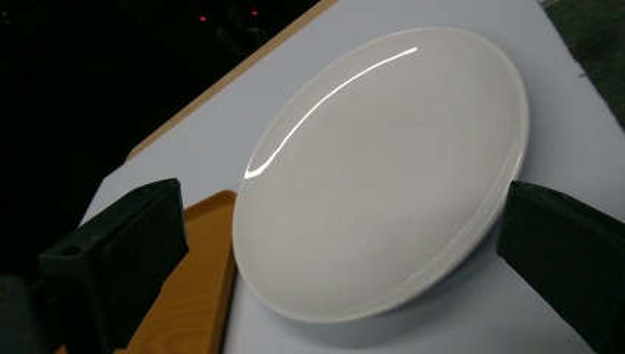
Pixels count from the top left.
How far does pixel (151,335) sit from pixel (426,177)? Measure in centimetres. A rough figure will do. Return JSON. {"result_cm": 26}
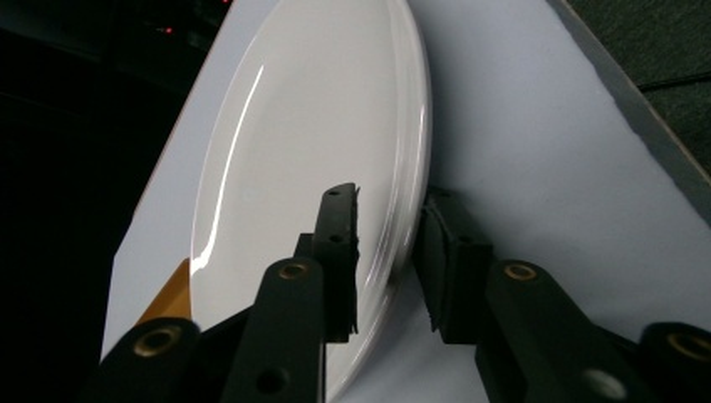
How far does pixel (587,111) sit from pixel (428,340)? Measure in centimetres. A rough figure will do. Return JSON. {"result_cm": 7}
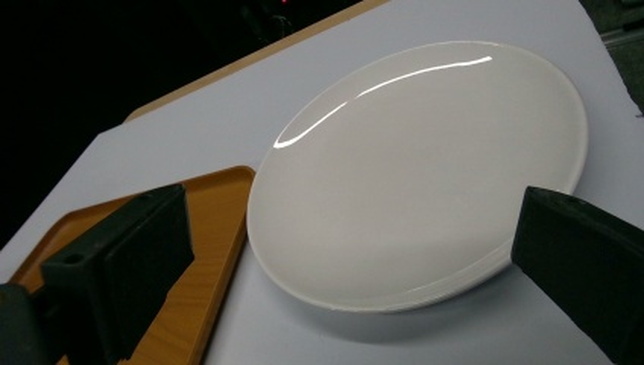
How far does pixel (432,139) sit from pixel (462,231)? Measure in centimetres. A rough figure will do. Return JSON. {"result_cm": 7}
